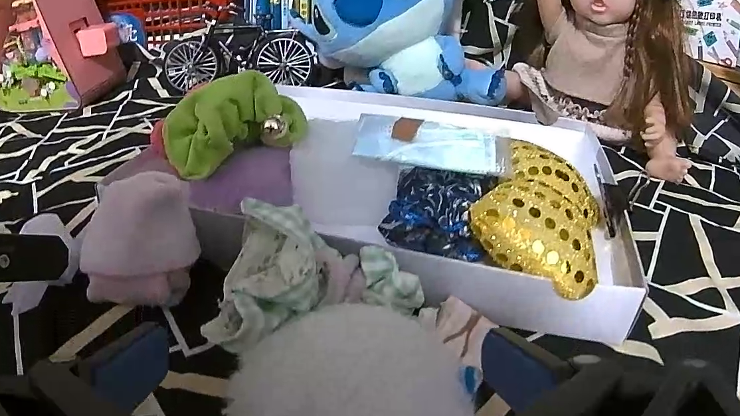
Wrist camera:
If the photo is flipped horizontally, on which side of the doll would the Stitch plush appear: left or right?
right

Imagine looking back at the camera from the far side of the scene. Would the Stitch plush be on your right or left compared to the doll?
right

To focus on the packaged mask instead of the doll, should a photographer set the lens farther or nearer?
nearer

